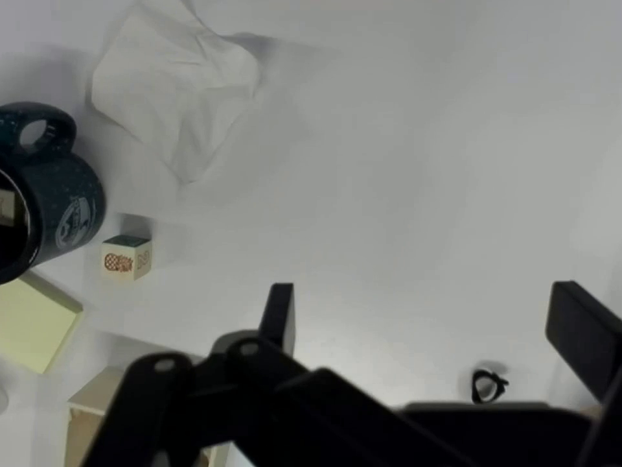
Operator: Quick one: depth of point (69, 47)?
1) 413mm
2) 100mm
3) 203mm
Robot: 1) 413mm
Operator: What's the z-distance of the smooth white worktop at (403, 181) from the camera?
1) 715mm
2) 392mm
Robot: 2) 392mm
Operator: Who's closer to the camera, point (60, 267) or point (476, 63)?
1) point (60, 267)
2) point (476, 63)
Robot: 2) point (476, 63)
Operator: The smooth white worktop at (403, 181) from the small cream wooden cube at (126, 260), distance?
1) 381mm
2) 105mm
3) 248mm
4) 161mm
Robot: 3) 248mm
